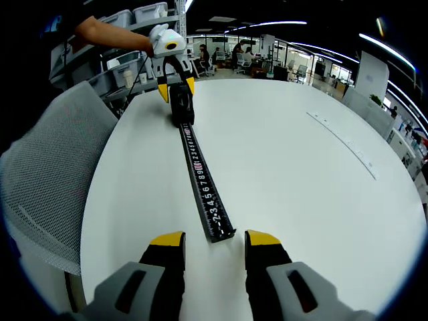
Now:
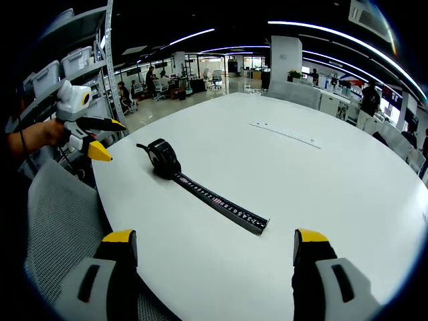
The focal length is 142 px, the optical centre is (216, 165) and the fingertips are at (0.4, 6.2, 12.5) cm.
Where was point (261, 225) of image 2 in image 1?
[221, 231]
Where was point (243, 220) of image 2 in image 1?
[203, 208]
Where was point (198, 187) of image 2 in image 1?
[194, 144]
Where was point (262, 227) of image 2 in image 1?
[221, 236]
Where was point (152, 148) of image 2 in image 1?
[172, 88]
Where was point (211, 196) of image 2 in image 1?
[197, 158]
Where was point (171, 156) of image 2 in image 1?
[183, 101]
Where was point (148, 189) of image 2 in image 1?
[153, 130]
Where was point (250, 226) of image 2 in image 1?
[206, 221]
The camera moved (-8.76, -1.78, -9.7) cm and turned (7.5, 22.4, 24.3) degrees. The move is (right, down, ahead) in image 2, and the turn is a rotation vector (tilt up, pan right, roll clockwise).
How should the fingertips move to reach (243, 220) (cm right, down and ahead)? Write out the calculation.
Match in image 1: (203, 208)
Lens distortion: small
With the camera's turn undone = (203, 208) rotated by (-7.5, -22.4, -24.3) degrees = (169, 249)
Disparity in x = 169 − 243 = -74 px
Pixels from centre = 169 − 216 = -47 px
Depth = (focal length × move right − pixels from centre × move ahead) / disparity = (142 × (-8.76) − (-47) × (-9.7)) / (-74) = (-1243.92 − 455.9) / (-74) = -1699.82 / (-74) = 23.0 cm
Right of the camera ≈ 4.6 cm
Down from the camera ≈ 9.6 cm
From the fingertips = (right, down, depth) − fingertips = (4.6, 9.6, 23.0) − (0.4, 6.2, 12.5) = (4.2, 3.4, 10.5) cm
Would the fingertips close on that exact spot? no
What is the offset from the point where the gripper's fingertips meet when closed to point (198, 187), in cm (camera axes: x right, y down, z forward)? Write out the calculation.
Match in image 1: (194, 144)
Lens distortion: small
With the camera's turn undone = (194, 144) rotated by (-7.5, -22.4, -24.3) degrees = (128, 186)
Disparity in x = 128 − 198 = -70 px
Pixels from centre = 128 − 216 = -88 px
Depth = (focal length × move right − pixels from centre × move ahead) / disparity = (142 × (-8.76) − (-88) × (-9.7)) / (-70) = (-1243.92 − 853.6) / (-70) = -2097.52 / (-70) = 30.0 cm
Right of the camera ≈ -3.8 cm
Down from the camera ≈ 4.8 cm
From the fingertips = (right, down, depth) − fingertips = (-3.8, 4.8, 30.0) − (0.4, 6.2, 12.5) = (-4.2, -1.4, 17.5) cm
Would the fingertips close on that exact spot? no
